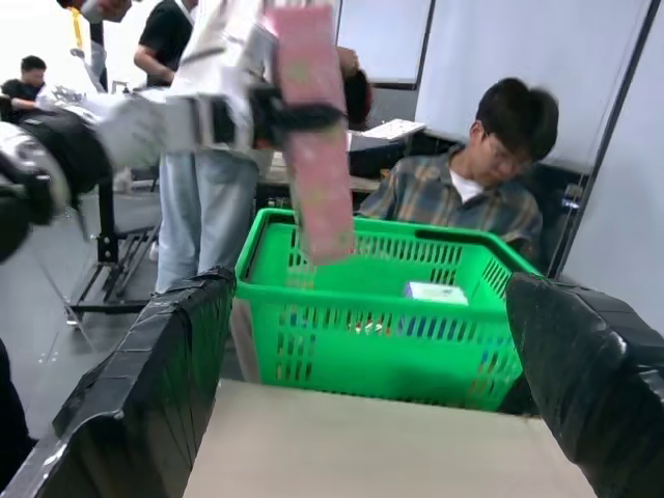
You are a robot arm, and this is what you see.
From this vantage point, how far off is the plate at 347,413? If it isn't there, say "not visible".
not visible
Measure how far the point at 455,199 and the person at 489,156 are from each other. If it isn't there, say "not visible".
0.142m
